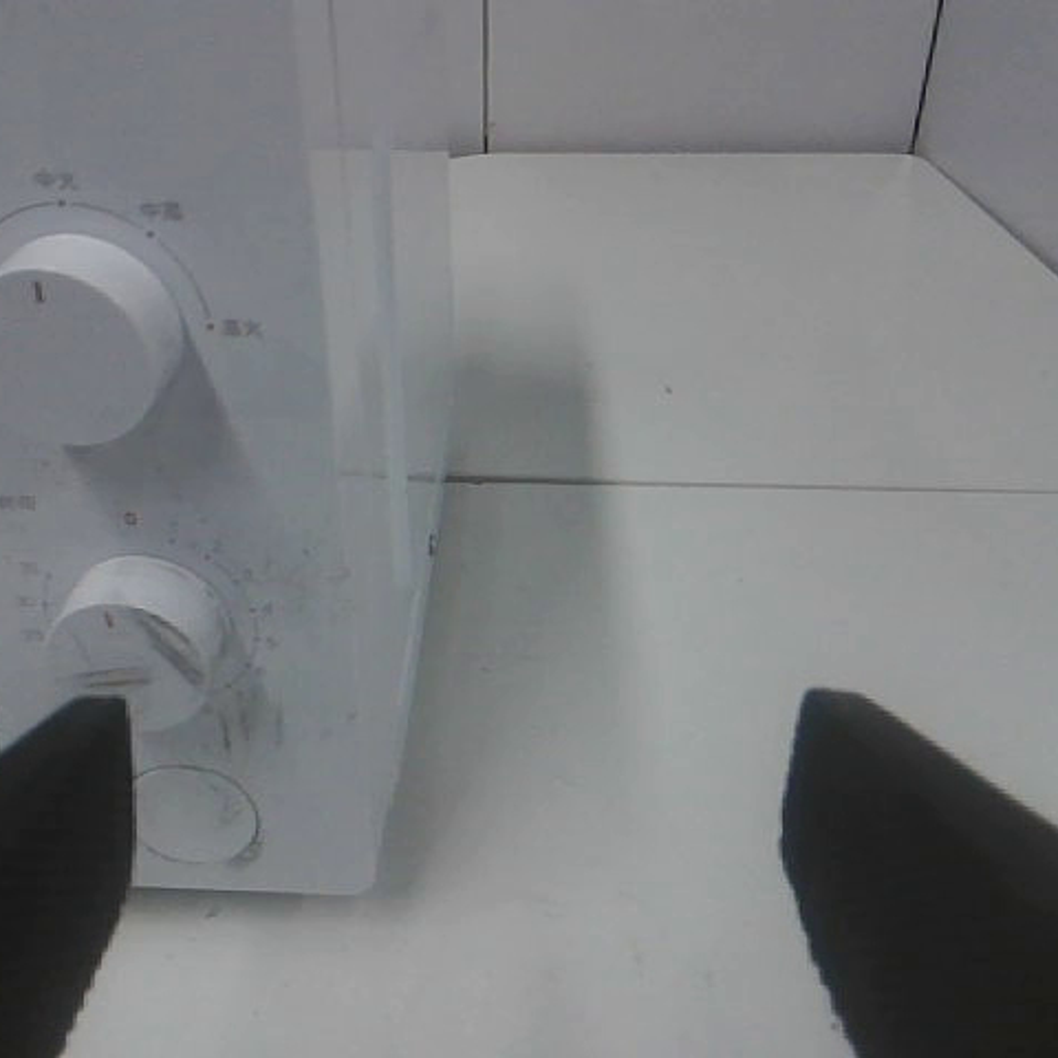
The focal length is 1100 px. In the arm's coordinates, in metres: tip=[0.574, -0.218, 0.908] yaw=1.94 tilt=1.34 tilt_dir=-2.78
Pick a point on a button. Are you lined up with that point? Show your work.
Button: pixel (199, 818)
Going straight down, the gripper lands: below the image
Gap right in the image ≈ -0.060 m
Gap up in the image ≈ 0.108 m
Image right, in the arm's axes = (cos(yaw), sin(yaw)) = (cos(1.94), sin(1.94)) = (-0.361, 0.933)
Image up, in the arm's axes = (-sin(yaw), cos(yaw)) = (-0.933, -0.361)
Move = gap right × image right + gap up × image up = -0.060 × (-0.361, 0.933) + 0.108 × (-0.933, -0.361) = (-0.079, -0.095) m
Goal = tip + move = (0.574, -0.218) + (-0.079, -0.095) = (0.495, -0.313) m
Length of the move = √((-0.079)² + (-0.095)²) = 0.124 m
Lined up (within 0.02 m)? 0.124 ≥ 0.02, so no
